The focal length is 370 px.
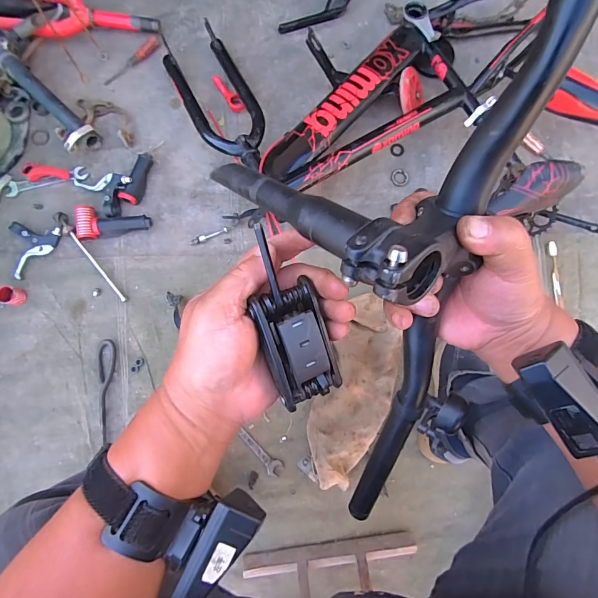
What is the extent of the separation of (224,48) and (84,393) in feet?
2.43

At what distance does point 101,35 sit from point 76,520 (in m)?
0.89

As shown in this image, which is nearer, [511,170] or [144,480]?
[144,480]

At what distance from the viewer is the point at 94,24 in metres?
0.74

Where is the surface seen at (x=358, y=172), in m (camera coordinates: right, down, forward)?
(0.129, -0.274, 0.807)

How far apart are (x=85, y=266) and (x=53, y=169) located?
198mm

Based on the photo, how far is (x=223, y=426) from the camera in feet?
0.83

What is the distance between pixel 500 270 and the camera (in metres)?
0.23

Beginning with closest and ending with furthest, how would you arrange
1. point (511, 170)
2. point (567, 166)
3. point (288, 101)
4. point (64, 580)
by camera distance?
point (64, 580)
point (567, 166)
point (511, 170)
point (288, 101)

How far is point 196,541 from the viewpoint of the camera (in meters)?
0.24

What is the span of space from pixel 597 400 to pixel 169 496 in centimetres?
26.6

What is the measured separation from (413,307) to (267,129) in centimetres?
65.1

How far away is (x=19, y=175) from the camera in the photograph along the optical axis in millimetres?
729

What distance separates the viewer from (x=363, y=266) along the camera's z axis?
0.20 meters

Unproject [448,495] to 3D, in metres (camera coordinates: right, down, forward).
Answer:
(0.297, 0.387, 0.729)

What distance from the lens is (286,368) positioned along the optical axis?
255 millimetres

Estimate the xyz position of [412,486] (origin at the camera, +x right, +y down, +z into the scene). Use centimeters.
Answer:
(22.7, 37.2, 73.4)

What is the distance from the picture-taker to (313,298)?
10.06 inches

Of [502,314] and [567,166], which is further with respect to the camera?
[567,166]

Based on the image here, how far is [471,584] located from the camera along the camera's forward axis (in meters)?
0.36

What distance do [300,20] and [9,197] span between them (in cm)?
68.8

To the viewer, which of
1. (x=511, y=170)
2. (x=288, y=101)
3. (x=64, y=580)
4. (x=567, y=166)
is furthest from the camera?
(x=288, y=101)

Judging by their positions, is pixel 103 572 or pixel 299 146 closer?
pixel 103 572
